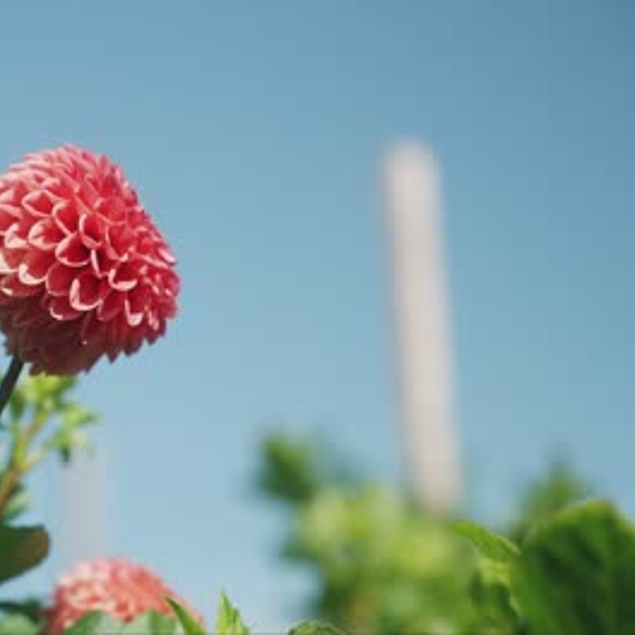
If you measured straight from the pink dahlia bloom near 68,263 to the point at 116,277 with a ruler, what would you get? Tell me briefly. Roughly 2.9 cm in a straight line.
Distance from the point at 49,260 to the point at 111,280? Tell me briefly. approx 2.7 cm
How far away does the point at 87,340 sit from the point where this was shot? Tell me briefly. It's 76.3 cm away.
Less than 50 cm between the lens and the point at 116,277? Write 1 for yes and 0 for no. 0
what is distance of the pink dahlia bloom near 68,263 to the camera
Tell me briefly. Somewhere near 75.1 cm.
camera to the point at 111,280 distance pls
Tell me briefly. I'd say 76.1 cm.
